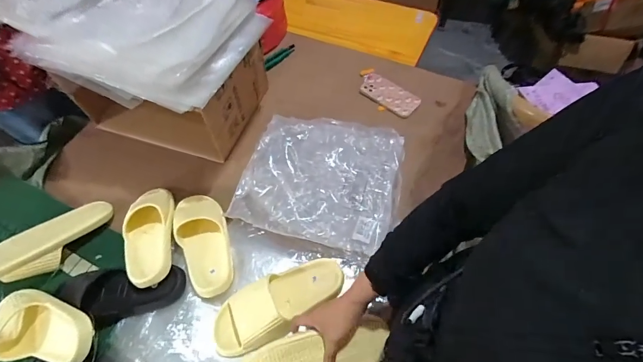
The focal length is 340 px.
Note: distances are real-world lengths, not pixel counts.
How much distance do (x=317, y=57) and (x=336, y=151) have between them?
1.199 ft

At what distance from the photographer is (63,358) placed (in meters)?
0.565

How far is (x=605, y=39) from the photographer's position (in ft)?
4.639

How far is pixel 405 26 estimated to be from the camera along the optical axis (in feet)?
3.687

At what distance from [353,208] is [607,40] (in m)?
1.434

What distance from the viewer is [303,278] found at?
0.668 metres

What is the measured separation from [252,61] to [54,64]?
40.1 centimetres

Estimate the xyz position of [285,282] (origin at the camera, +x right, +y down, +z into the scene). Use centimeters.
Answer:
(-6.9, 19.7, 66.2)

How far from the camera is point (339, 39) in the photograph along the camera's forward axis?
3.485 ft

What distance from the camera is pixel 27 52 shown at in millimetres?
653

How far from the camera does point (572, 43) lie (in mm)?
1459

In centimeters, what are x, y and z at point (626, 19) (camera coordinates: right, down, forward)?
(120.7, -63.7, 135.6)

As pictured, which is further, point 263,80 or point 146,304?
point 263,80

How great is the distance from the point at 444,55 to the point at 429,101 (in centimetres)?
106.1

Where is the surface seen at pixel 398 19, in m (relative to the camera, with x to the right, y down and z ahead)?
(0.249, -0.518, 1.102)

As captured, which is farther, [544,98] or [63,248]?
[544,98]

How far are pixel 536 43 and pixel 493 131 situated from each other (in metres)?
1.010

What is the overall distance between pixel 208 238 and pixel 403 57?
74.7 centimetres

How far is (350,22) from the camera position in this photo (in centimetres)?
107.5

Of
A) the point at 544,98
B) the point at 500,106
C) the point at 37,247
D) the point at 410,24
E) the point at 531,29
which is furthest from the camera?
the point at 531,29

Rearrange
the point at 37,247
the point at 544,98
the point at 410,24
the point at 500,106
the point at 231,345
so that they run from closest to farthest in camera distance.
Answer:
the point at 231,345 < the point at 37,247 < the point at 500,106 < the point at 544,98 < the point at 410,24

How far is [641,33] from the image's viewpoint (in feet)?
4.481

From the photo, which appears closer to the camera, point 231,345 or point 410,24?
point 231,345
